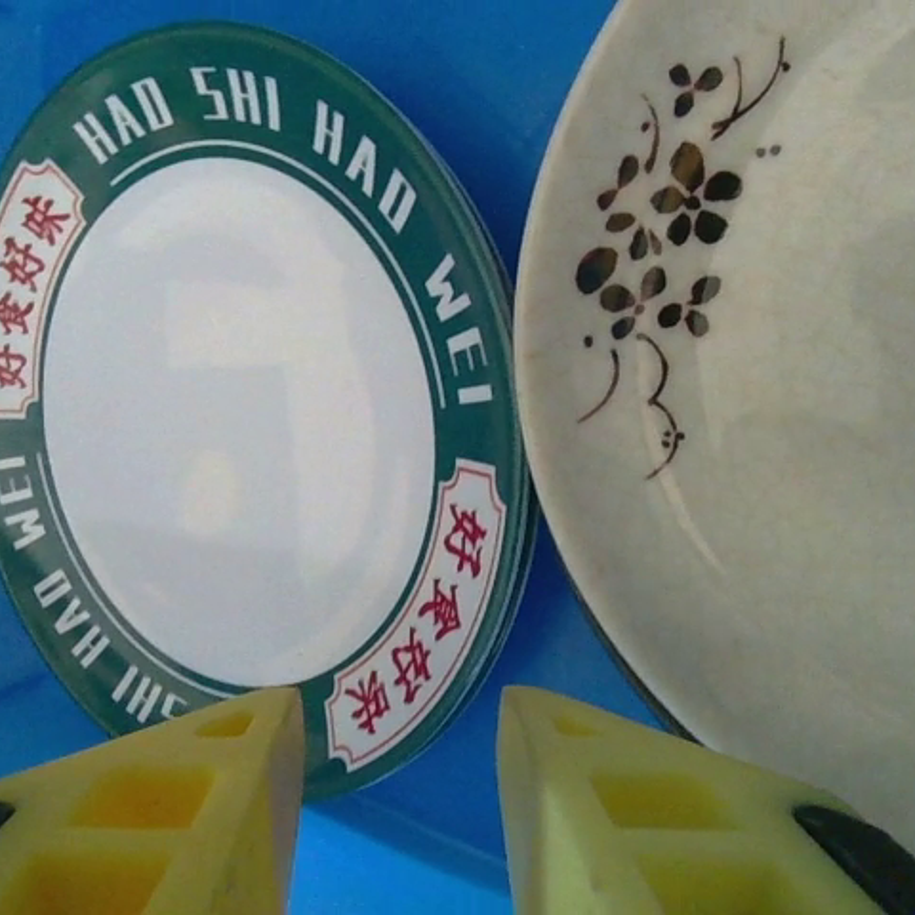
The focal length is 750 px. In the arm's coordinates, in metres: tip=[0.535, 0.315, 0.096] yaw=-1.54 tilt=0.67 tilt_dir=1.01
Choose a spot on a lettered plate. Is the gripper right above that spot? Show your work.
Lettered plate: pixel (239, 408)
Spot straight below the gripper: (589, 592)
Gap right in the image ≈ -0.088 m
Gap up in the image ≈ 0.036 m
Image right, in the arm's axes = (cos(yaw), sin(yaw)) = (cos(-1.54), sin(-1.54)) = (0.031, -1.000)
Image up, in the arm's axes = (-sin(yaw), cos(yaw)) = (1.000, 0.031)
Move = gap right · image right + gap up · image up = -0.088 · (0.031, -1.000) + 0.036 · (1.000, 0.031) = (0.033, 0.089) m
New position = tip + move = (0.535, 0.315) + (0.033, 0.089) = (0.568, 0.404) m
Length of the move = √(0.033² + 0.089²) = 0.095 m
Lined up (within 0.02 m)? 0.095 ≥ 0.02, so no
